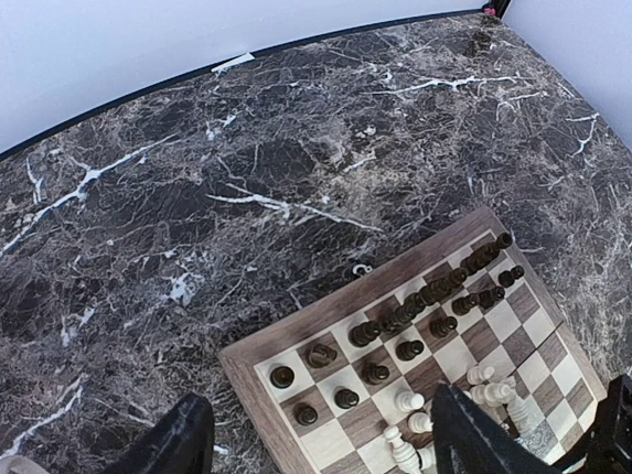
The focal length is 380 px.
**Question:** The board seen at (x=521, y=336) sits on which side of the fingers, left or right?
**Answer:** right

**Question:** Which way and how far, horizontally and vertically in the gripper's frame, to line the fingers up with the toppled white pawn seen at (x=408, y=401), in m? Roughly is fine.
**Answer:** 0.07 to the right, then 0.14 down

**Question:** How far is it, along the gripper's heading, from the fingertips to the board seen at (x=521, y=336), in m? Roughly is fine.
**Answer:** 0.16

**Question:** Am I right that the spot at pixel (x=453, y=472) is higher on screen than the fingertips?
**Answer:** no

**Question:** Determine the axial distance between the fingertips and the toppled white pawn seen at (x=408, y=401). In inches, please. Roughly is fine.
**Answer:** 4

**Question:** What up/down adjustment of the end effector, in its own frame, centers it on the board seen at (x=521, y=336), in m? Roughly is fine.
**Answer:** 0.14 down

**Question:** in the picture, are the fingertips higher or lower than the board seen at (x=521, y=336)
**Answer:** lower

